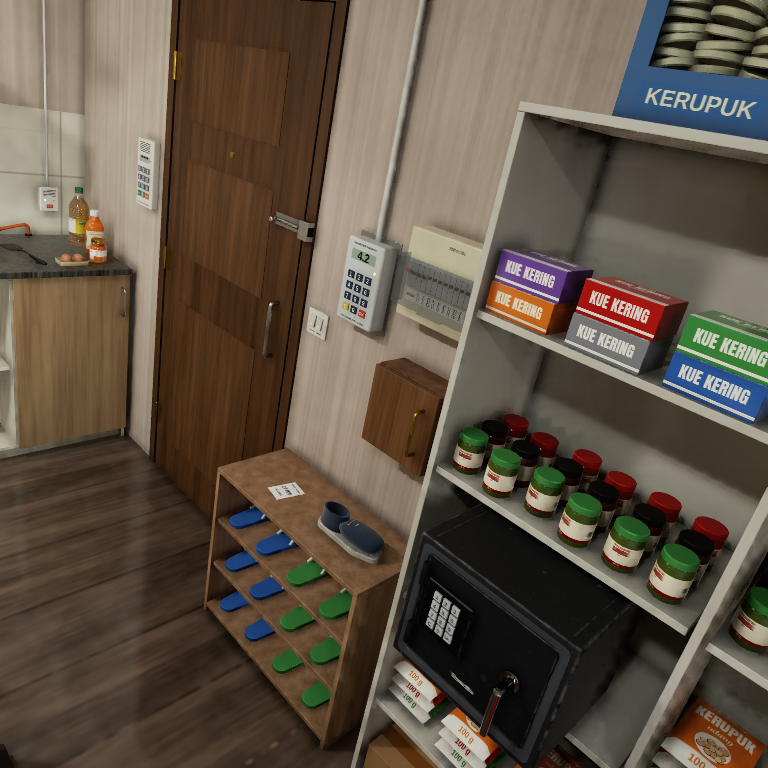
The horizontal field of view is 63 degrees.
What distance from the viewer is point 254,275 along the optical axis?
7.399ft

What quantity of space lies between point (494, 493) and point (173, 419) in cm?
201.3

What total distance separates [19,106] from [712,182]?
2.981 m

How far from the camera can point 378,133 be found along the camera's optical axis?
1758 mm

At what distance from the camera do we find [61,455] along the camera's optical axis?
3.027 metres

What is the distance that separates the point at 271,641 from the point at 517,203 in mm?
1736

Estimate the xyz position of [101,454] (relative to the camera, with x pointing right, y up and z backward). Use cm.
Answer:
(-139.7, -34.9, -309.8)

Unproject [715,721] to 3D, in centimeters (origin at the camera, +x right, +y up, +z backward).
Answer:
(60.7, -61.8, -114.8)

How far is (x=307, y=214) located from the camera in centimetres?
200.6

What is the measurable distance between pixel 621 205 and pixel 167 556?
2.137m

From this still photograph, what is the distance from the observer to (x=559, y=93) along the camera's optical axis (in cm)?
137.3

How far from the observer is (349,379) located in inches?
78.99

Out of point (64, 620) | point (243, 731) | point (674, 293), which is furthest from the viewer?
point (64, 620)

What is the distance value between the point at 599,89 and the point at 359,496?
1.349 m

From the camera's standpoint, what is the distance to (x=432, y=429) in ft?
5.347

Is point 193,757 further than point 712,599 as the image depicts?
Yes

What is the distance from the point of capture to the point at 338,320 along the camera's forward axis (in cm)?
199.9

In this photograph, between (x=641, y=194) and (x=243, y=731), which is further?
(x=243, y=731)

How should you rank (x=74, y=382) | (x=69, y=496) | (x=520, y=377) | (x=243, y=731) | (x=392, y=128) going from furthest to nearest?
(x=74, y=382) > (x=69, y=496) > (x=243, y=731) > (x=392, y=128) > (x=520, y=377)

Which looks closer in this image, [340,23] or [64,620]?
[340,23]

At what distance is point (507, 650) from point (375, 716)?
29.00 inches

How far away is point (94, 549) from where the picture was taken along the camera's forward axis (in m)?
2.498

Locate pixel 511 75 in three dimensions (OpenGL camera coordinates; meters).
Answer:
(0.294, 0.712, -1.446)
